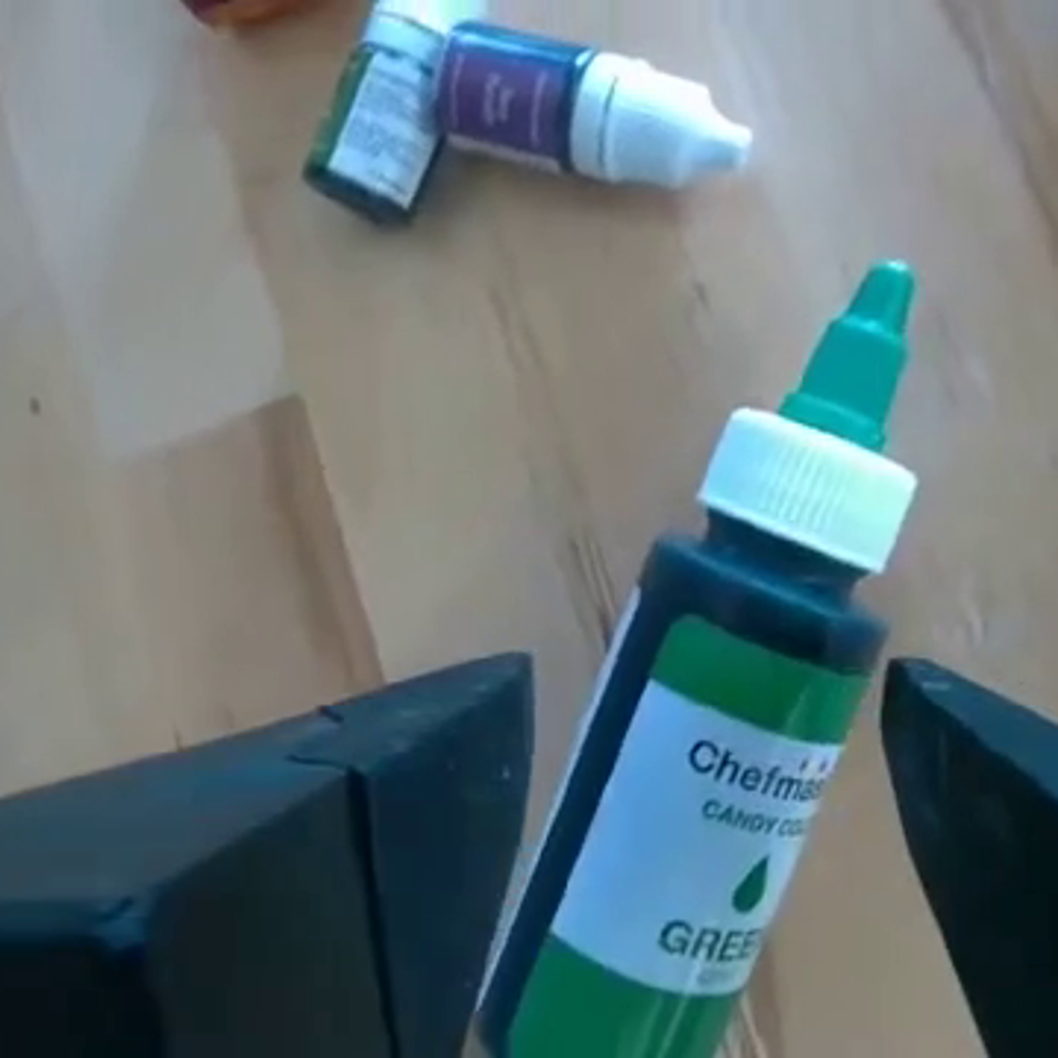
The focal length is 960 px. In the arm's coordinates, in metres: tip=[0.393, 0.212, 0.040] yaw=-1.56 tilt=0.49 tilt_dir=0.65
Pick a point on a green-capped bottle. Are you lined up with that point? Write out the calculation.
Green-capped bottle: at (747, 733)
Going straight down, the gripper lands at: (738, 682)
Offset right in the picture ≈ 0.001 m
Offset up in the picture ≈ -0.007 m
Picture right, in the arm's axes = (cos(yaw), sin(yaw)) = (cos(-1.56), sin(-1.56)) = (0.011, -1.000)
Picture up, in the arm's axes = (-sin(yaw), cos(yaw)) = (1.000, 0.011)
Move = offset right * picture right + offset up * picture up = 0.001 * (0.011, -1.000) + (-0.007) * (1.000, 0.011) = (-0.007, -0.001) m
Target = tip + move = (0.393, 0.212) + (-0.007, -0.001) = (0.386, 0.211) m
Distance to move = sqrt((-0.007)^2 + (-0.001)^2) = 0.007 m
Lined up (within 0.02 m)? 0.007 < 0.02, so yes
